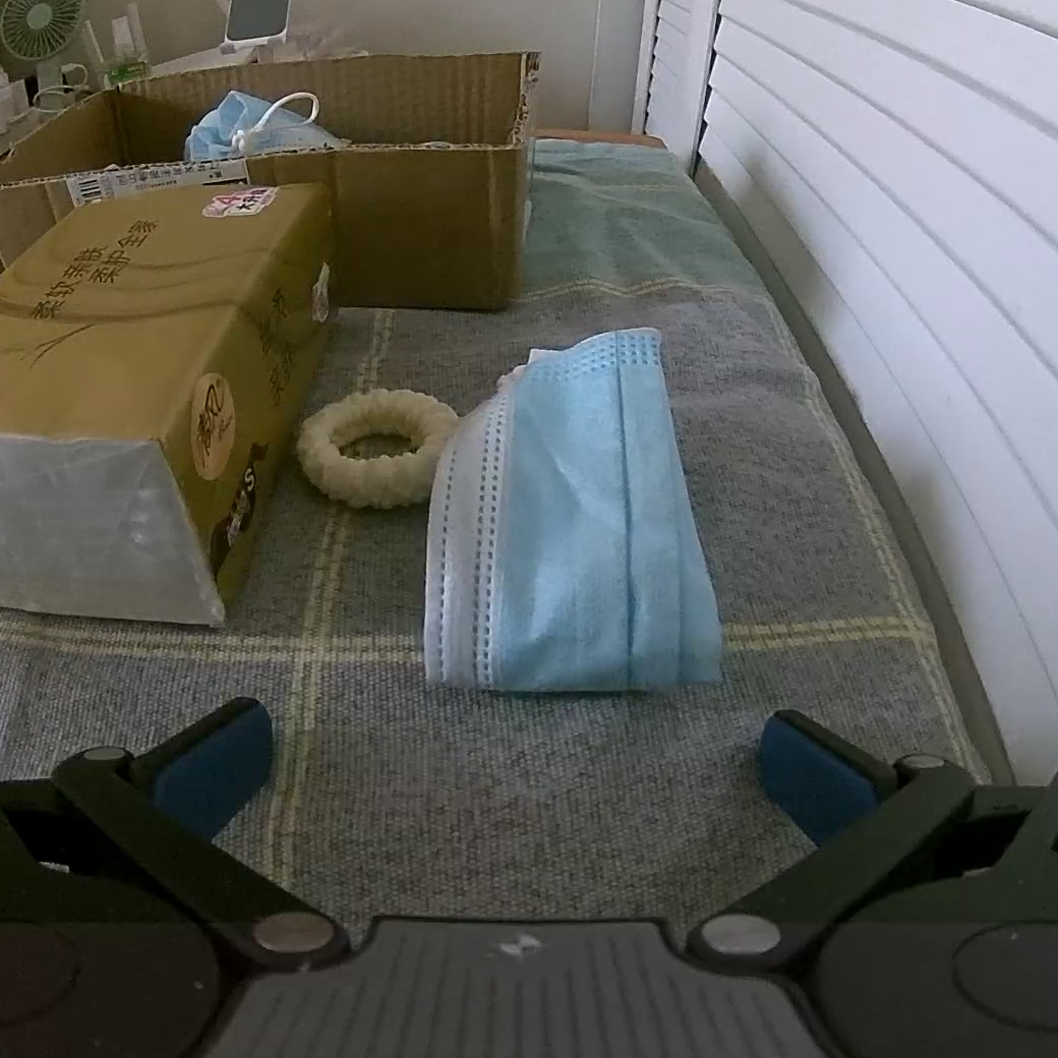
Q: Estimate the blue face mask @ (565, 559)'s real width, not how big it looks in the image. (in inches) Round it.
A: Close to 2 in.
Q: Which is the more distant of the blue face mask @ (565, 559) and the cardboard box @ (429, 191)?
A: The cardboard box is more distant.
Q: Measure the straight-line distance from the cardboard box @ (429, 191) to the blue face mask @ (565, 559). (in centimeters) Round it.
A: Close to 14 cm.
